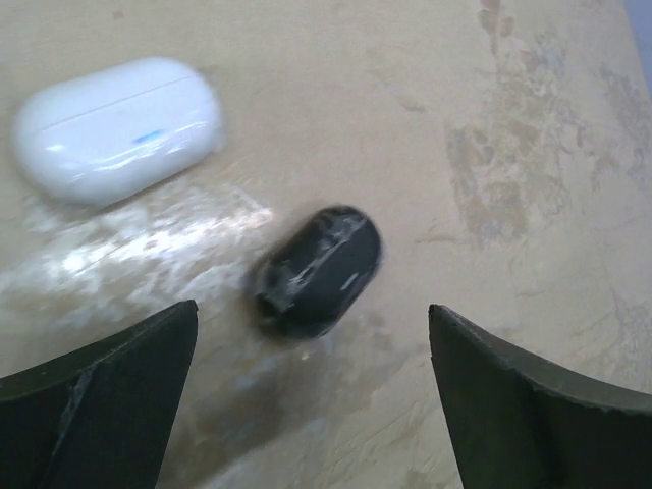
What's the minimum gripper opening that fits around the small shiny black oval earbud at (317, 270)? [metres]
0.037 m
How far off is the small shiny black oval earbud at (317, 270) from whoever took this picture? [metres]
0.157 m
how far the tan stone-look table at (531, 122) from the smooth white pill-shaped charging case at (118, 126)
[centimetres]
29.4 cm
